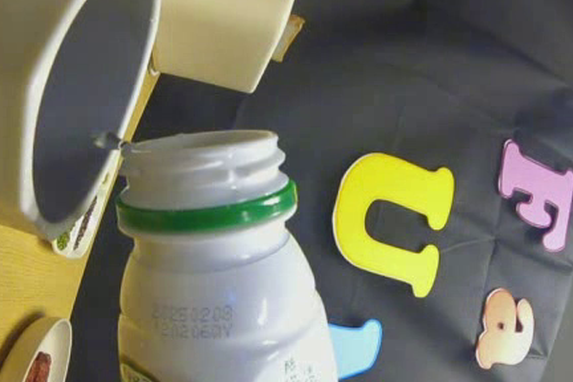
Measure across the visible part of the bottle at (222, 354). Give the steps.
Actual size ≈ 4.9 cm
Opposite edges: (120, 369), (329, 339)
Size in the image = √((329 - 120)² + (369 - 339)²) = 211 px
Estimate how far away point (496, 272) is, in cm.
110.3
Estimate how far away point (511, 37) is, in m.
1.141
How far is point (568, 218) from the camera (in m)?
1.214
